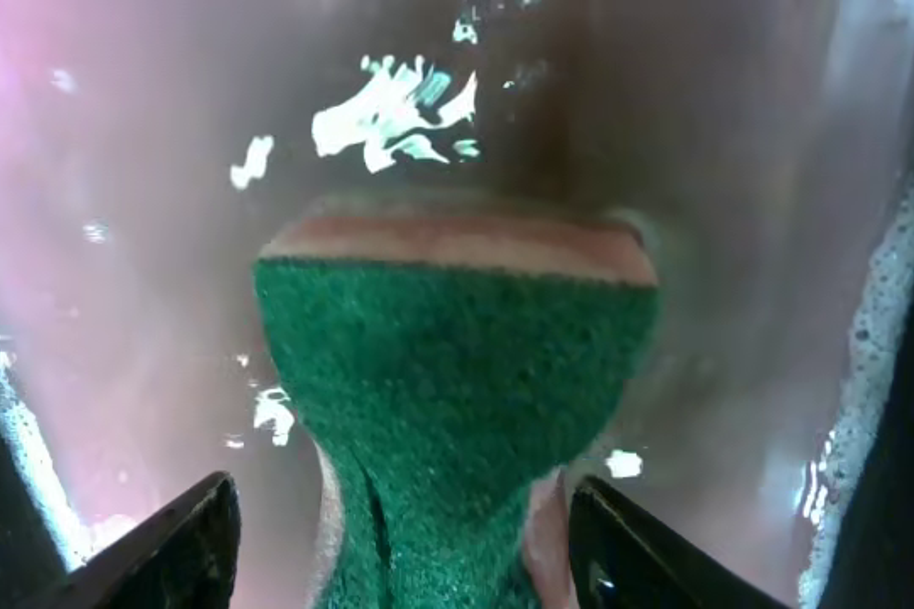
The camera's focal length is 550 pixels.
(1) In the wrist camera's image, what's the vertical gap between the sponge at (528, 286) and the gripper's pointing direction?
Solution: up 43 millimetres
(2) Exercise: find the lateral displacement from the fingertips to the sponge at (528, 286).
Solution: right 17 millimetres
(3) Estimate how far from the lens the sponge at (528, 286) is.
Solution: 72 millimetres
